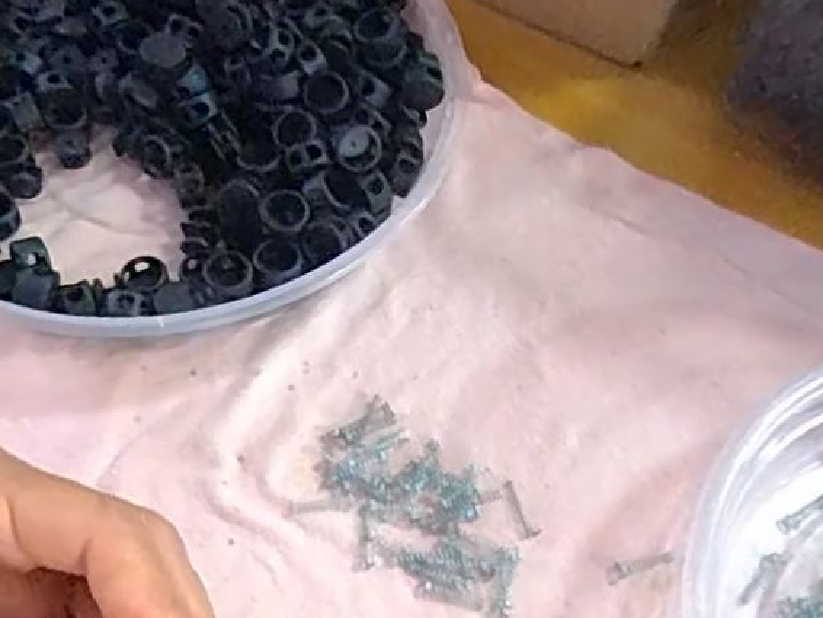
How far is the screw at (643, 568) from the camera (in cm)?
26.5
